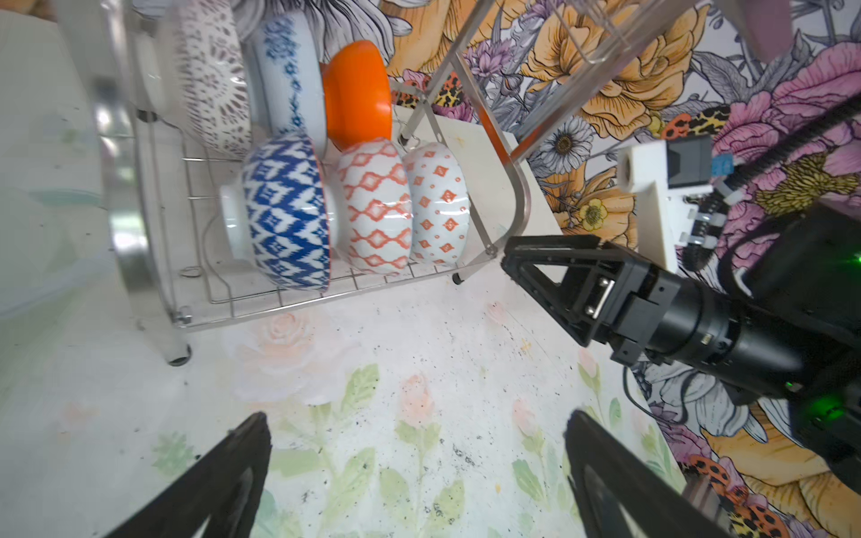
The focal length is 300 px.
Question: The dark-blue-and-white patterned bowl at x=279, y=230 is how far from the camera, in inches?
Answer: The depth is 7.1 in.

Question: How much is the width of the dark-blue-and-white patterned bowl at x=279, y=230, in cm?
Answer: That'd be about 6.4 cm.

